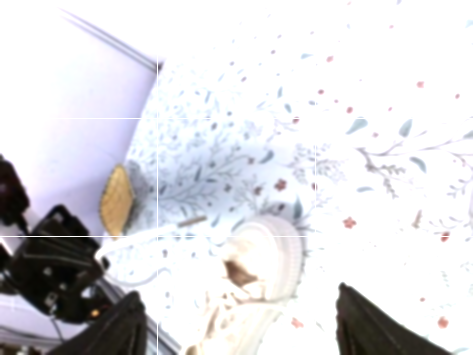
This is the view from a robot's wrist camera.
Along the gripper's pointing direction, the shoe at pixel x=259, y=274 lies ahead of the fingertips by 116mm.
